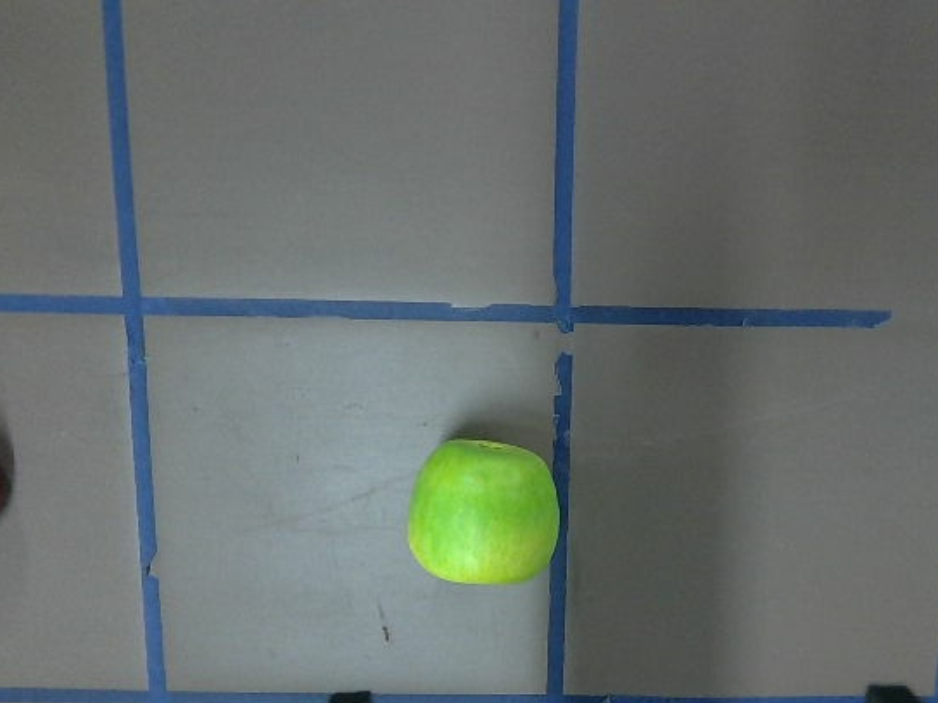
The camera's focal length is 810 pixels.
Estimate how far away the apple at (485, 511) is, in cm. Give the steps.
Real size ≈ 7.9 cm
Edge pixels: (410, 511), (558, 511)
Size in the image = 558 − 410 = 148 px
Distance = focal length × real size / size in the image = 810 × 7.9 / 148 = 43.2 cm
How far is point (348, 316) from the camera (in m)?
0.449
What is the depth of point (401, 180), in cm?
43.2
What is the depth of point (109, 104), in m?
0.419
